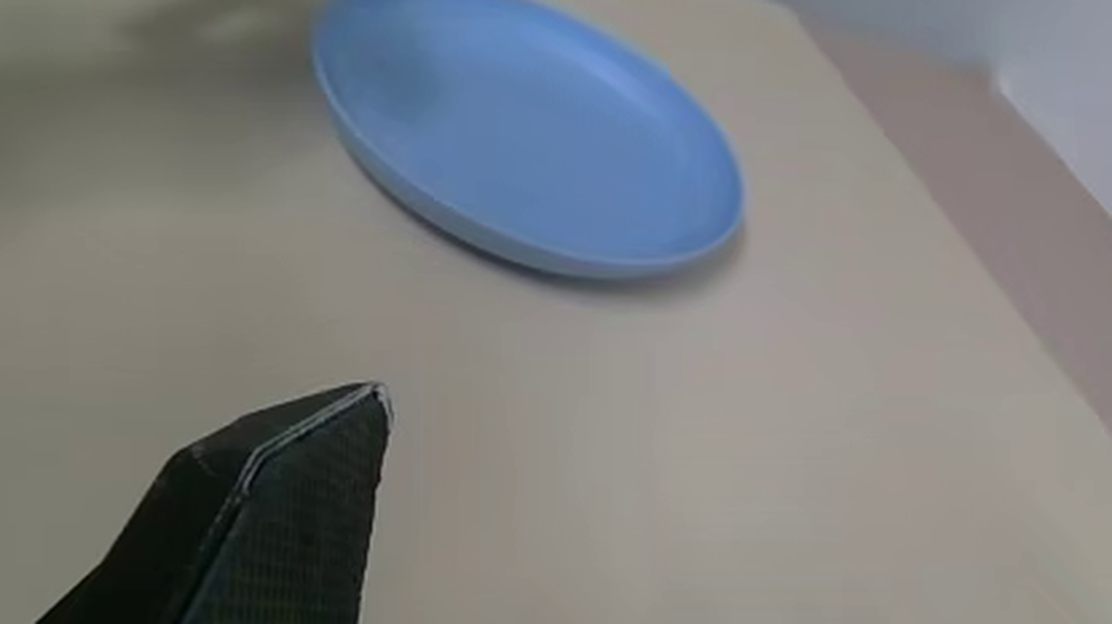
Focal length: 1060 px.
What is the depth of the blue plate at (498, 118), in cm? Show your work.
True size ≈ 19.3 cm
Opposite edges: (317, 28), (729, 234)
Size in pixels = √((729 − 317)² + (234 − 28)²) = 461 px
Depth = focal length × true size ÷ size in pixels = 1060 × 19.3 ÷ 461 = 44.4 cm
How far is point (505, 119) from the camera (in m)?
0.477
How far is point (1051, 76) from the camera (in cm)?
77.6
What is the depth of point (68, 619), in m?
0.061
